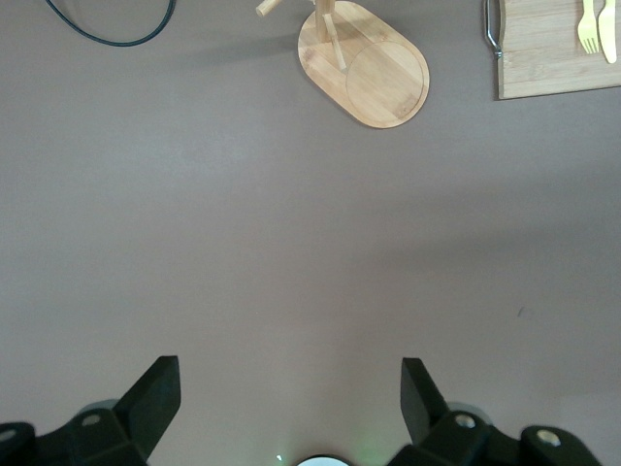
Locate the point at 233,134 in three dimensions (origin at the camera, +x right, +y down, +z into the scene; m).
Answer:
(-0.130, -0.166, 0.607)

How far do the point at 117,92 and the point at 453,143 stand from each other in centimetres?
54.5

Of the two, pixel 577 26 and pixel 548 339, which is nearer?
pixel 577 26

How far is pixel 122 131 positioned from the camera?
0.61 m

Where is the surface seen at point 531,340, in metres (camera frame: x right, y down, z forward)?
(0.386, 0.183, 0.662)

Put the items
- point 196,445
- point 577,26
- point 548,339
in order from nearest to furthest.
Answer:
point 577,26 → point 548,339 → point 196,445

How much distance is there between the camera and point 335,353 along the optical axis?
0.67m

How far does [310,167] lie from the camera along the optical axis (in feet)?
2.02

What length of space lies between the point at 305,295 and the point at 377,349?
16.4cm

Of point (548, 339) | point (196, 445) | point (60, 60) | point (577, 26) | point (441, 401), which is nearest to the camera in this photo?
point (441, 401)

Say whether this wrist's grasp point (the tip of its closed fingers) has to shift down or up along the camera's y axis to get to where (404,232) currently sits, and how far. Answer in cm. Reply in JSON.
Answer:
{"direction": "up", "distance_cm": 7.0}

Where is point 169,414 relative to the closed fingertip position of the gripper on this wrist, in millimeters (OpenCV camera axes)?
(-45, 5, -22)

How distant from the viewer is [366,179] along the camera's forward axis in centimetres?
61.6

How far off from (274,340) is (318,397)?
0.14m

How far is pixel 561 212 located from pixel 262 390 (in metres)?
0.60

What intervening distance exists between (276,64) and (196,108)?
0.14m

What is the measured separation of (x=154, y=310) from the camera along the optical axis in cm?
66.5

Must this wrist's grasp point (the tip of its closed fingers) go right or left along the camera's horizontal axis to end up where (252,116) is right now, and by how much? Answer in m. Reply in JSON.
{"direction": "left", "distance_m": 0.087}

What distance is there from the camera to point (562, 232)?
0.62m

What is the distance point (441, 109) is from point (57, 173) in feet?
2.10

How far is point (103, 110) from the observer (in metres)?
0.60

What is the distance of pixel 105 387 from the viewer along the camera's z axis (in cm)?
69.5

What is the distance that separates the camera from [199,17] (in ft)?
1.89

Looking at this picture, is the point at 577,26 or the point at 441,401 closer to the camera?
the point at 441,401

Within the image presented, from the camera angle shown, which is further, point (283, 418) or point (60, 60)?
point (283, 418)

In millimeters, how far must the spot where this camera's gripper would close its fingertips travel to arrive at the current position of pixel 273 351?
534

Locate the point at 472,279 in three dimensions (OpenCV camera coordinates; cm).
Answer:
(27.2, 7.2, 64.3)
